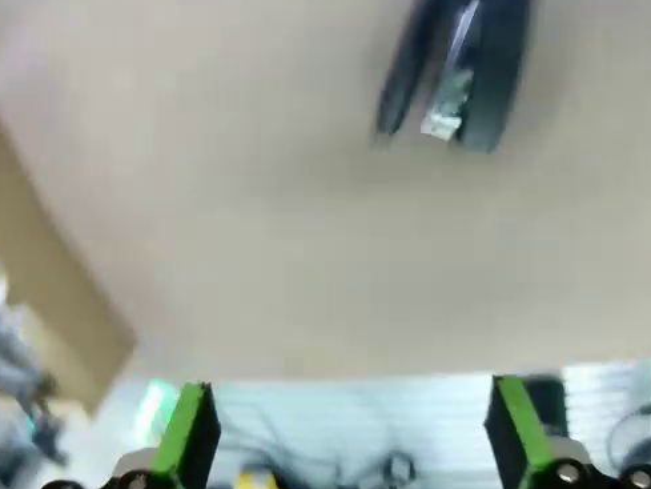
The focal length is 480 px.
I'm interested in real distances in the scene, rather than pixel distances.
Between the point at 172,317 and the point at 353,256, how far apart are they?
6.26 inches

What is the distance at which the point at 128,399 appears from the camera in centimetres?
62.4

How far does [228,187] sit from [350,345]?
0.14m

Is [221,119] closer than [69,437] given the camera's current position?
Yes

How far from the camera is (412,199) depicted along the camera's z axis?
25.5cm

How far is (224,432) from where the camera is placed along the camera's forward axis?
2.382ft

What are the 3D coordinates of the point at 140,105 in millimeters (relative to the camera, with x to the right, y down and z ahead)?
(-103, -79, 252)

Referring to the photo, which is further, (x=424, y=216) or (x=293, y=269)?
(x=293, y=269)

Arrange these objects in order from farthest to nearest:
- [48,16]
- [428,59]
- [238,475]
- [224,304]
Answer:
[238,475]
[224,304]
[48,16]
[428,59]

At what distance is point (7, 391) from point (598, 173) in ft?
1.54

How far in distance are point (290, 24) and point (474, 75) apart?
0.291 feet

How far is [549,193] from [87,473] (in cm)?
60.6

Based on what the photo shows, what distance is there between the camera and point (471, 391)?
554mm

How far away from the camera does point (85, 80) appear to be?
24.7 cm

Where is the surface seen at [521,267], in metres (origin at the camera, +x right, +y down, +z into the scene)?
(0.113, 0.012, 0.266)

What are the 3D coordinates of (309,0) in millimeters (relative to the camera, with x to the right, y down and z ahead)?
(-7, -112, 204)

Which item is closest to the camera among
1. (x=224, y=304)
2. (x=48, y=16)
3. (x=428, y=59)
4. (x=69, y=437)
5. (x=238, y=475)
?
(x=428, y=59)

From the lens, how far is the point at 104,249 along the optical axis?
1.070ft

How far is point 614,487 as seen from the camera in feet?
0.27

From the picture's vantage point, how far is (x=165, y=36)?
0.739ft

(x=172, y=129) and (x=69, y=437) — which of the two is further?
(x=69, y=437)

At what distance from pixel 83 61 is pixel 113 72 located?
2.2 centimetres

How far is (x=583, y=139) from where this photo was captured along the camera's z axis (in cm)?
21.3
